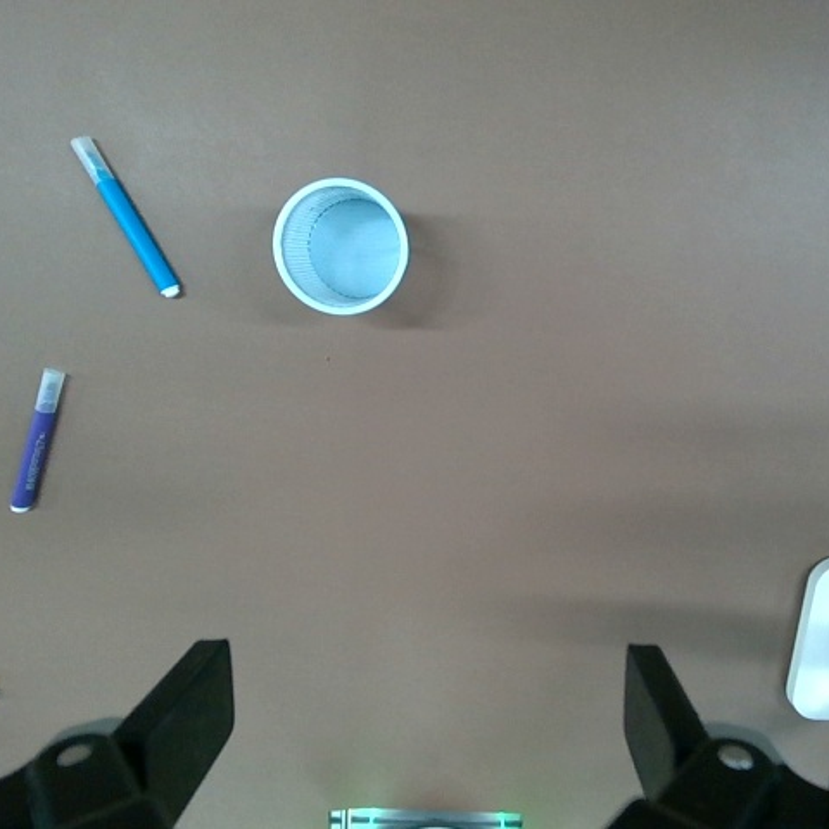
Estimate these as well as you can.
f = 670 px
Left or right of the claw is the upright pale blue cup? left
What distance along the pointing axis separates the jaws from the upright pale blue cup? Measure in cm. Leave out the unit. 39.5
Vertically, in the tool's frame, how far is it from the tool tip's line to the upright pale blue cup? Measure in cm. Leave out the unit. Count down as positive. -15.4
